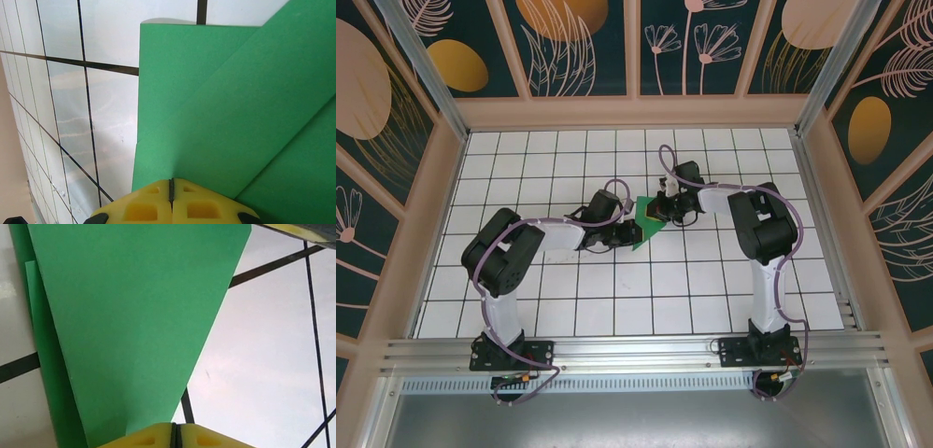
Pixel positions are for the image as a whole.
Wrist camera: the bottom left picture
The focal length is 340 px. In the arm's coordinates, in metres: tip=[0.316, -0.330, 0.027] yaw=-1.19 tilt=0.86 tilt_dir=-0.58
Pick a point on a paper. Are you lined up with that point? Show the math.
Paper: at (131, 280)
Spot straight below the gripper: (140, 424)
Gap right in the image: about -0.004 m
Gap up in the image: about 0.045 m
Image right, in the arm's axes = (cos(yaw), sin(yaw)) = (cos(-1.19), sin(-1.19)) = (0.372, -0.928)
Image up, in the arm's axes = (-sin(yaw), cos(yaw)) = (0.928, 0.372)
Move = gap right * image right + gap up * image up = -0.004 * (0.372, -0.928) + 0.045 * (0.928, 0.372) = (0.040, 0.020) m
Target = tip + move = (0.316, -0.330) + (0.040, 0.020) = (0.356, -0.310) m
Length of the move = sqrt(0.040^2 + 0.020^2) = 0.045 m
Lined up (within 0.02 m)? 0.045 >= 0.02, so no
